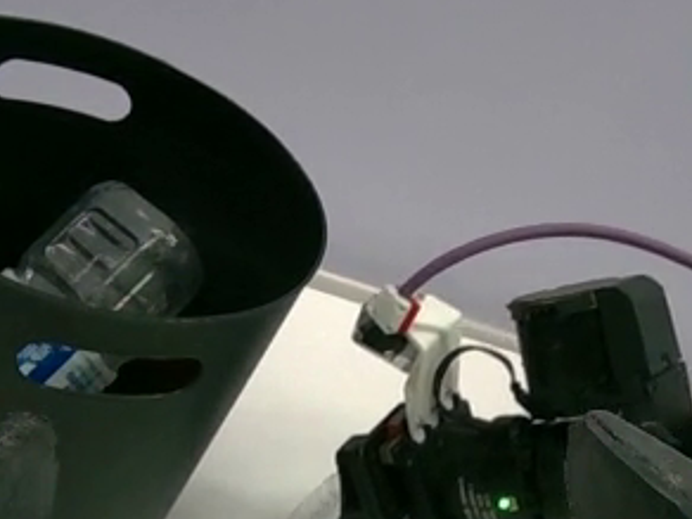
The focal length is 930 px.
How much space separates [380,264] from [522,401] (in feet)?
1.314

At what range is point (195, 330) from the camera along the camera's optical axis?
31.3 cm

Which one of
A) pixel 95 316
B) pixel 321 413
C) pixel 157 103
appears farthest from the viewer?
pixel 321 413

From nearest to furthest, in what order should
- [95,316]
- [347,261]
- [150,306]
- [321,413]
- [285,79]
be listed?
[95,316]
[150,306]
[321,413]
[285,79]
[347,261]

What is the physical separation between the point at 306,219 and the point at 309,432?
0.954ft

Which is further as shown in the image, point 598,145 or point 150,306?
point 598,145

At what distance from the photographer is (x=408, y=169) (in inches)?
31.01

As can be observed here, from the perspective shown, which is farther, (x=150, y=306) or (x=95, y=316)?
(x=150, y=306)

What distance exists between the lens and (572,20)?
2.362ft

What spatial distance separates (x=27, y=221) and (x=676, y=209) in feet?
1.910

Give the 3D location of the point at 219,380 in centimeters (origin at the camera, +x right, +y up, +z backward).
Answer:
(-4.8, -4.6, -35.1)

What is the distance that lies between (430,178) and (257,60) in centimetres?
17.8

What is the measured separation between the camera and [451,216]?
0.819 meters

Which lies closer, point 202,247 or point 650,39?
point 202,247

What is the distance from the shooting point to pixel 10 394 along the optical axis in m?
0.310

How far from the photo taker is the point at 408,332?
471mm

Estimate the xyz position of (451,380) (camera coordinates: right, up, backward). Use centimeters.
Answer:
(5.5, -6.4, -48.5)

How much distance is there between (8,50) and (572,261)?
574mm

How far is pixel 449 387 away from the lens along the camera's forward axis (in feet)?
1.596

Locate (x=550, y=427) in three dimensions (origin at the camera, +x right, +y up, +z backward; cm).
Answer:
(10.0, -8.2, -44.8)

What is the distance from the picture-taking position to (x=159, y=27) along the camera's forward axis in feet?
2.295

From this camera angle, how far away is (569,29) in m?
0.725

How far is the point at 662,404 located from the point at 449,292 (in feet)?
1.491
